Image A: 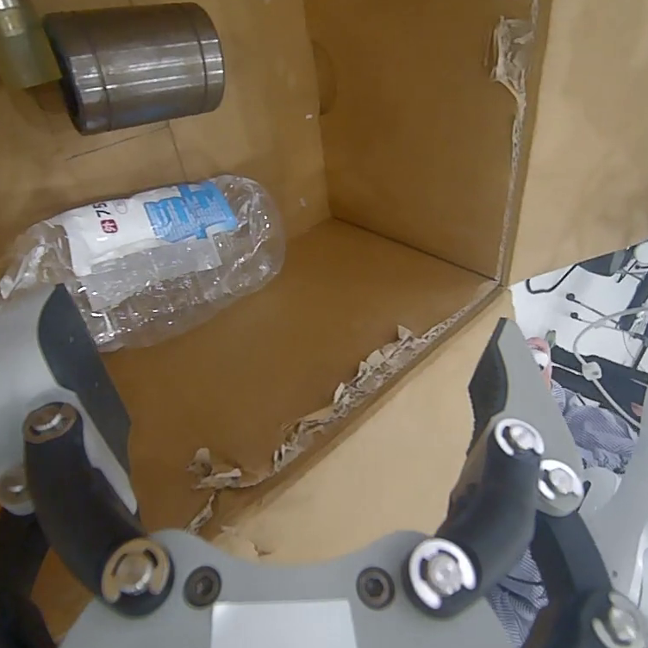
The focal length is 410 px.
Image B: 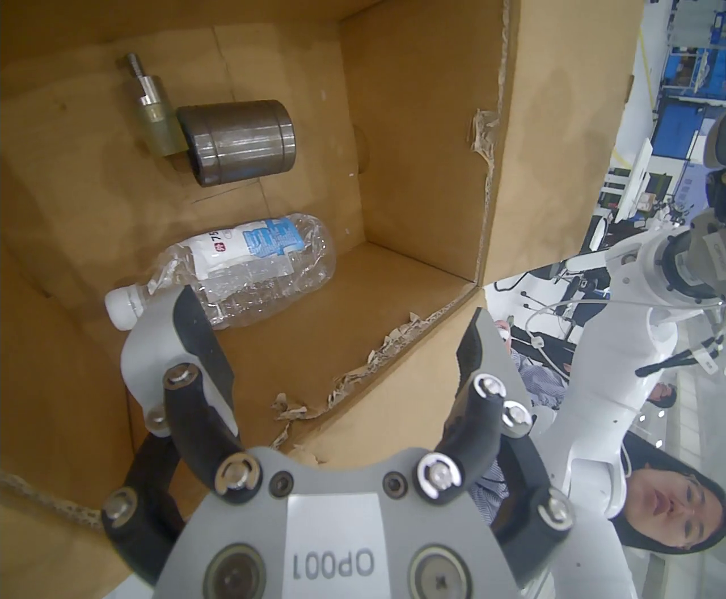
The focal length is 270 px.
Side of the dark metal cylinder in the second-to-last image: left.
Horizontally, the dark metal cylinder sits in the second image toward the left.
